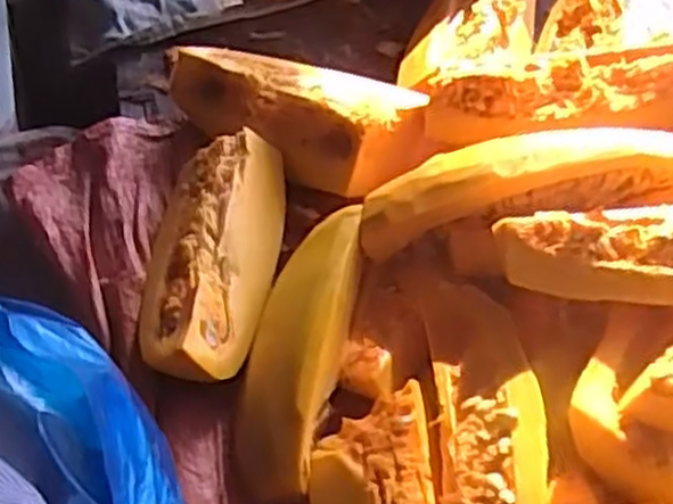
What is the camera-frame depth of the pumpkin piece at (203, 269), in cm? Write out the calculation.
Edge pixels: (255, 132), (175, 377)
True size across the line of sight: about 16.6 cm
Apparent size = sqrt((255 - 175)^2 + (377 - 132)^2) = 258 px
Focal length: about 890 px
Distance from the camera = focal length * true size / apparent size = 890 * 16.6 / 258 = 57.3 cm
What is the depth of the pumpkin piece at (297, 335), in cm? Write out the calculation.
Edge pixels: (348, 205), (266, 501)
True size across the line of sight: about 18.0 cm
Apparent size = sqrt((348 - 266)^2 + (501 - 205)^2) = 307 px
Distance from the camera = focal length * true size / apparent size = 890 * 18.0 / 307 = 52.2 cm
